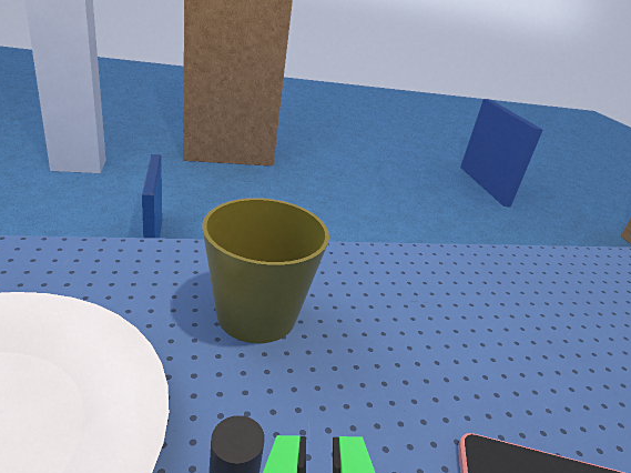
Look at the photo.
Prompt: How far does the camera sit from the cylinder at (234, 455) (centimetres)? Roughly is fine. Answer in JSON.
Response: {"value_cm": 21}

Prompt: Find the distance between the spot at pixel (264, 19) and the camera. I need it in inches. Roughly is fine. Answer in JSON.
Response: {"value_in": 87}

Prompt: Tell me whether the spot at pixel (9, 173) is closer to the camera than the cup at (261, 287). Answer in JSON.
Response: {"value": false}

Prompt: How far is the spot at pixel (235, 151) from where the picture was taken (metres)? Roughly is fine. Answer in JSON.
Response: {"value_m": 2.54}

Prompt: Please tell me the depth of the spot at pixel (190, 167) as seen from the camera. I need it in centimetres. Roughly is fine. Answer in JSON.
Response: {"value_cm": 246}

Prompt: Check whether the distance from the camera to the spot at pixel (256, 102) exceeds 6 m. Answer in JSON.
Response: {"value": false}

